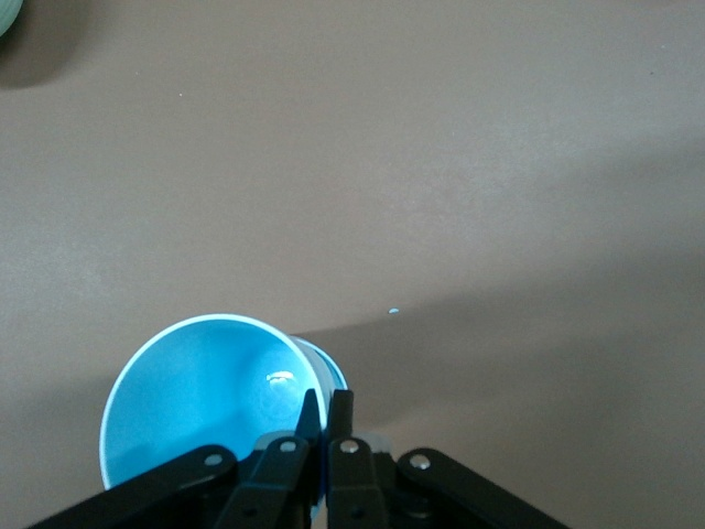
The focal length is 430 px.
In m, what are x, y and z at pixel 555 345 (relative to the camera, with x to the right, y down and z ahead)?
(0.157, 0.060, 0.334)

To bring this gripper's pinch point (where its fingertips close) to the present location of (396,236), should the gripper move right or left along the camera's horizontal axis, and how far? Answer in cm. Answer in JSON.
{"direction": "right", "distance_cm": 4.0}

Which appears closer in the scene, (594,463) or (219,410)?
(219,410)

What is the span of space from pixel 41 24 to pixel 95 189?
0.391ft

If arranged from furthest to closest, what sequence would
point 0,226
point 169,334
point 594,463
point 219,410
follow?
point 594,463
point 0,226
point 219,410
point 169,334

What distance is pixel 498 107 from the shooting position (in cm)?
33.3

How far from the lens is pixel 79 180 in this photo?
0.983 ft

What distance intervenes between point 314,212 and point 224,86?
0.113 metres

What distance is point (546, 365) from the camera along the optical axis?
0.333 m

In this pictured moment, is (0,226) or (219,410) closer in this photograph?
(219,410)

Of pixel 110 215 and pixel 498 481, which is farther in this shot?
pixel 498 481

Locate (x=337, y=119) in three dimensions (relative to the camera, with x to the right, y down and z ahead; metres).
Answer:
(-0.014, -0.112, 0.320)

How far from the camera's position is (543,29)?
33.9cm

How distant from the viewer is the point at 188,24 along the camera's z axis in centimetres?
31.0

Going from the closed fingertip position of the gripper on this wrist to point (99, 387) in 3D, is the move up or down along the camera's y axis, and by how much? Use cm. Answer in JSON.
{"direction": "down", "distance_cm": 2.1}

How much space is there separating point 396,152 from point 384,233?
0.203 ft

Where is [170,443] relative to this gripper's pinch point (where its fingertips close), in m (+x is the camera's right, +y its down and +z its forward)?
(-0.065, 0.008, 0.008)

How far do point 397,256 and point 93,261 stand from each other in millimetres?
218

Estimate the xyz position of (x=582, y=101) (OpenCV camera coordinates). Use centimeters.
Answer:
(18.2, -13.5, 34.1)

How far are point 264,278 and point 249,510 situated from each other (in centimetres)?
23.5

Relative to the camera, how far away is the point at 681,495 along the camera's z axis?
0.342 meters

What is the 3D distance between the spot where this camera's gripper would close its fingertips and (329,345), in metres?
0.152

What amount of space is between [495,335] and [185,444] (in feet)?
0.770

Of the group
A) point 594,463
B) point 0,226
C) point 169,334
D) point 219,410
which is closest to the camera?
point 169,334

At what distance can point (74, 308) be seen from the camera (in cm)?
29.8

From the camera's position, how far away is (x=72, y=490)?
295mm

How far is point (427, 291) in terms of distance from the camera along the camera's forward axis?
324 millimetres
